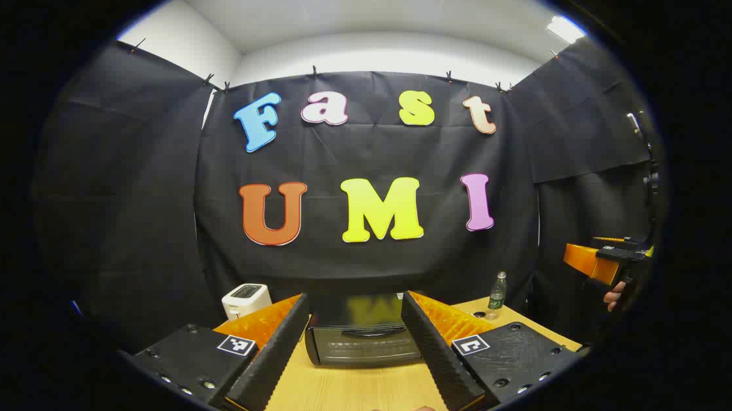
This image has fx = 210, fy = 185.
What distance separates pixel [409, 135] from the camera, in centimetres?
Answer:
~91.9 cm.
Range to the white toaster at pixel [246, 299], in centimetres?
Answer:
~53.4 cm.
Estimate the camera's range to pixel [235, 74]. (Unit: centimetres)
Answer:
~91.3 cm.
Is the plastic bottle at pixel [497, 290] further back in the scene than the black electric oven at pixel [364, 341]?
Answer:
Yes.
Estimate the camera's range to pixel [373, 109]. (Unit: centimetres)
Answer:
~93.2 cm.
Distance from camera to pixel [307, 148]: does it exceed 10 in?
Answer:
Yes.
